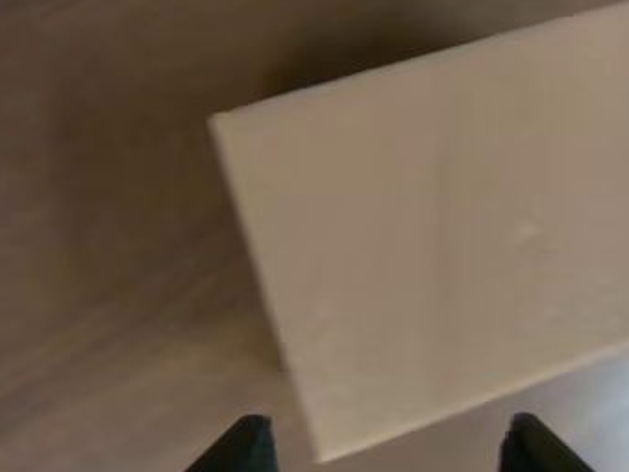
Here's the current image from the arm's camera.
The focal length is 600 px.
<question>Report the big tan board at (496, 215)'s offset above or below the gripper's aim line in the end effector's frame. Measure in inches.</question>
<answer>It's 1.0 inches down.</answer>
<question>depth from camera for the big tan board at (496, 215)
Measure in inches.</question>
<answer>Depth: 9.2 inches.</answer>
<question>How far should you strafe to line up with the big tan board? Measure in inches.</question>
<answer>1.5 inches to the right, roughly.</answer>
